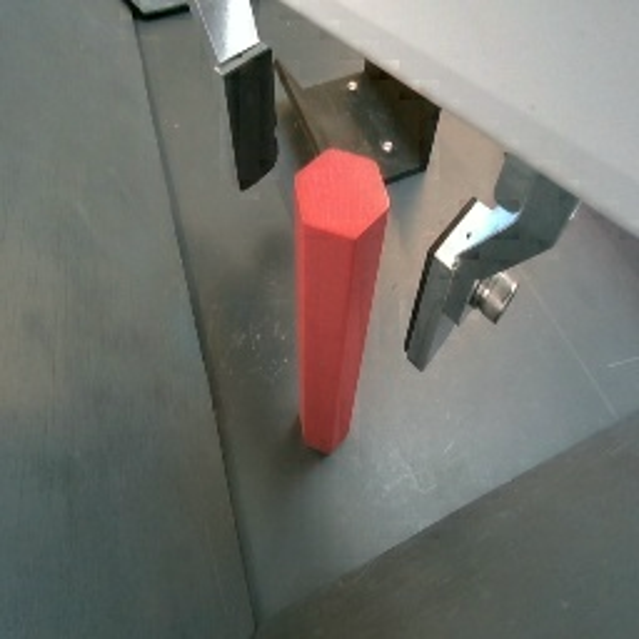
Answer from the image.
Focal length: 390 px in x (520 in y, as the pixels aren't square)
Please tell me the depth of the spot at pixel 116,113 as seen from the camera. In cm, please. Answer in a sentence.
From the look of it, the spot at pixel 116,113 is 32.9 cm from the camera.

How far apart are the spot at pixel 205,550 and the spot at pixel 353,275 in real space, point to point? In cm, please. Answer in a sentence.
The real-world distance between the spot at pixel 205,550 and the spot at pixel 353,275 is approximately 13.9 cm.

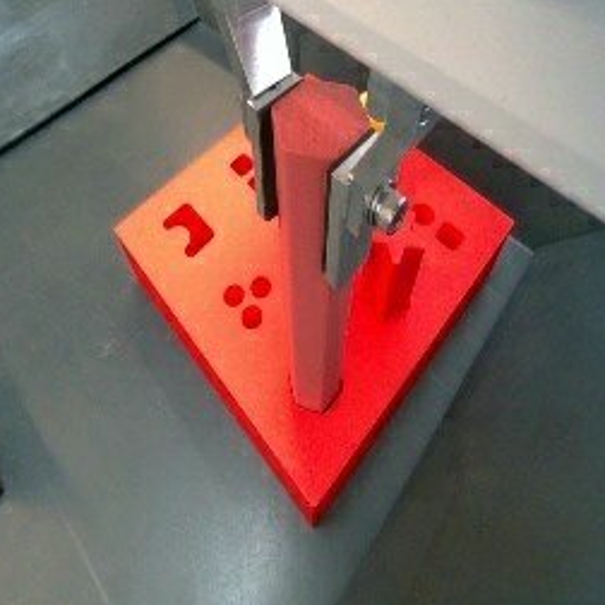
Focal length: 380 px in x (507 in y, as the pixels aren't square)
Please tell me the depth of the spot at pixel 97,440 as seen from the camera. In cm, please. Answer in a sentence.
From the look of it, the spot at pixel 97,440 is 27.8 cm from the camera.

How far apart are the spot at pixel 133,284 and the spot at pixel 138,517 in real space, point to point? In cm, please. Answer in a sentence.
The real-world distance between the spot at pixel 133,284 and the spot at pixel 138,517 is approximately 15.5 cm.

